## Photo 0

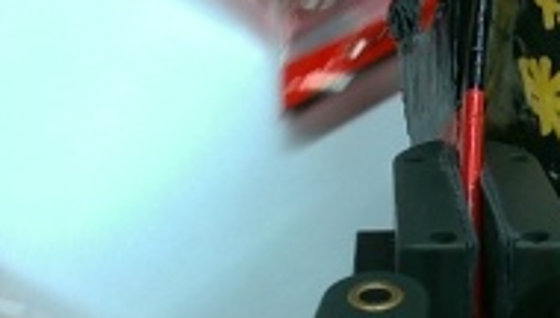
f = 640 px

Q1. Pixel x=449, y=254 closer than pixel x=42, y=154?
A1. Yes.

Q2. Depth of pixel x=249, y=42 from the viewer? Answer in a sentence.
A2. The scene depth at pixel x=249, y=42 is 22 centimetres.

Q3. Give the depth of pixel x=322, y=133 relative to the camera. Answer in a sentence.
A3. In this image, the depth of pixel x=322, y=133 is roughly 21 centimetres.

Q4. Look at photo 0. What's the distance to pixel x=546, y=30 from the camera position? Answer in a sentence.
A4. The distance from the camera to pixel x=546, y=30 is 13 centimetres.

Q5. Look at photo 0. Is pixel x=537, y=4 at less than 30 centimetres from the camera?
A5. Yes.

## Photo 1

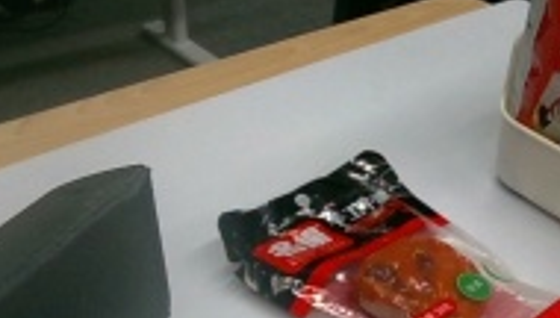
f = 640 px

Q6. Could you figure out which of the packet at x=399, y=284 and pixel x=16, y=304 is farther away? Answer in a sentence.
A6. Between the packet at x=399, y=284 and pixel x=16, y=304, the one lying at greater depth is the packet at x=399, y=284.

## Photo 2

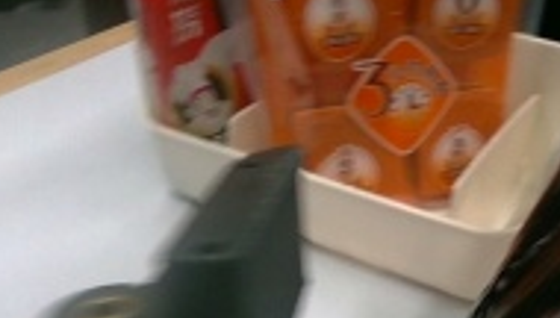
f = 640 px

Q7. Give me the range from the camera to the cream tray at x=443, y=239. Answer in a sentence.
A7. The cream tray at x=443, y=239 appears at a camera distance of 28 centimetres.

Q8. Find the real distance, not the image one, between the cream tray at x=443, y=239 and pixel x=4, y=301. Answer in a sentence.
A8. Between the cream tray at x=443, y=239 and pixel x=4, y=301, the distance is 21 centimetres.

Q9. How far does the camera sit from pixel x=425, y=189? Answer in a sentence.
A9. Pixel x=425, y=189 is at a depth of 35 centimetres.

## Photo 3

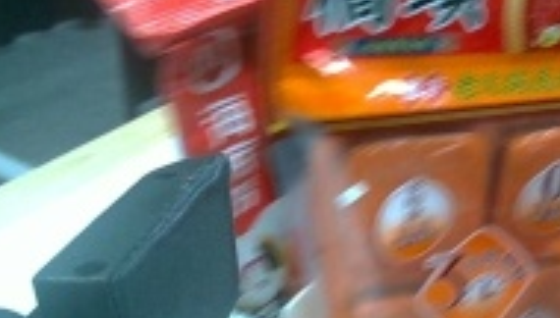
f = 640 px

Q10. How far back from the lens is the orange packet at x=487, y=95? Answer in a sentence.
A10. The orange packet at x=487, y=95 appears at a camera distance of 25 centimetres.

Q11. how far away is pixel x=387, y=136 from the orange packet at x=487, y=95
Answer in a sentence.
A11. The real-world distance between the orange packet at x=487, y=95 and pixel x=387, y=136 is approximately 4 centimetres.

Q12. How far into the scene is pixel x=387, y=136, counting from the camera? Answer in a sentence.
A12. The photo places pixel x=387, y=136 at a depth of 25 centimetres.

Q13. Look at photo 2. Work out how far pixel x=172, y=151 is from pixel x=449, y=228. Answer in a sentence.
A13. A straight line from pixel x=172, y=151 to pixel x=449, y=228 would be 16 centimetres long.

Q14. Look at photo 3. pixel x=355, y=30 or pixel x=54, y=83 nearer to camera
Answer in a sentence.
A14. Comparing how far pixel x=355, y=30 and pixel x=54, y=83 are from the camera, the nearer is pixel x=355, y=30.

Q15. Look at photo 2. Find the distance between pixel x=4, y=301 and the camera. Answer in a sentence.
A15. The z-distance from the camera to pixel x=4, y=301 is 33 centimetres.

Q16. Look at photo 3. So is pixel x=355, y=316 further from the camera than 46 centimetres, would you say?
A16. No.

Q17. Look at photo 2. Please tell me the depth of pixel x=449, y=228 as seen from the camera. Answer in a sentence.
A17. The z-distance from the camera to pixel x=449, y=228 is 27 centimetres.

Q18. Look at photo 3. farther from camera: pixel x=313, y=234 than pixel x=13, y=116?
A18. No.

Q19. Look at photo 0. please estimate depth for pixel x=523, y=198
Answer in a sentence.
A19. The distance from the camera to pixel x=523, y=198 comes out to 9 centimetres.

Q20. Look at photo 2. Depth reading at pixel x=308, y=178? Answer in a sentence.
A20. The distance from the camera to pixel x=308, y=178 is 31 centimetres.

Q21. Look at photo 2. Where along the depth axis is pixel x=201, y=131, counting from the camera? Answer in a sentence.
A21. The range from the camera to pixel x=201, y=131 is 37 centimetres.

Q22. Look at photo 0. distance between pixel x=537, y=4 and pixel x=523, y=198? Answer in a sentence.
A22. Pixel x=537, y=4 and pixel x=523, y=198 are 6 centimetres apart.

